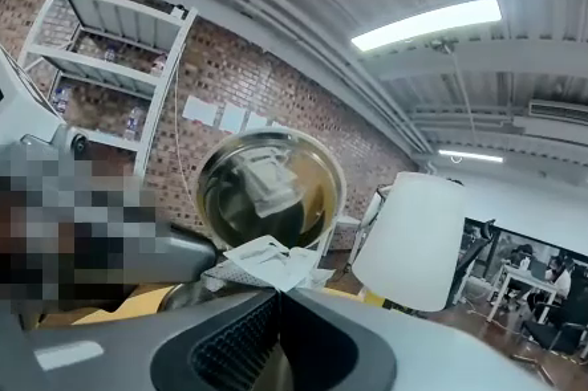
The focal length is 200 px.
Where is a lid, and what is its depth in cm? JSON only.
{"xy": [267, 182], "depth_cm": 16.2}
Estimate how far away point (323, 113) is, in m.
2.637
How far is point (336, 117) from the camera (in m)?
2.778
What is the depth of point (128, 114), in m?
1.459
